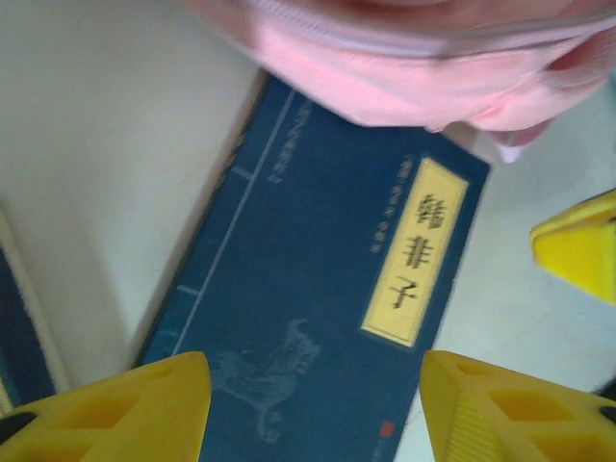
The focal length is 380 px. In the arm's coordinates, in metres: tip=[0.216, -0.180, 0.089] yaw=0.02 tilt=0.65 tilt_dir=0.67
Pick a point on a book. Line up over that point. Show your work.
Book: at (318, 279)
Spot straight below the gripper: (228, 309)
Offset right in the picture ≈ 0.040 m
Offset up in the picture ≈ 0.008 m
Picture right, in the arm's axes = (cos(yaw), sin(yaw)) = (cos(0.02), sin(0.02)) = (1.000, 0.020)
Picture up, in the arm's axes = (-sin(yaw), cos(yaw)) = (-0.020, 1.000)
Move = offset right × picture right + offset up × picture up = 0.040 × (1.000, 0.020) + 0.008 × (-0.020, 1.000) = (0.040, 0.009) m
Goal = tip + move = (0.216, -0.180) + (0.040, 0.009) = (0.256, -0.171) m
Distance to move = √(0.040² + 0.009²) = 0.041 m
Lined up already (within 0.02 m)? 0.041 ≥ 0.02, so no
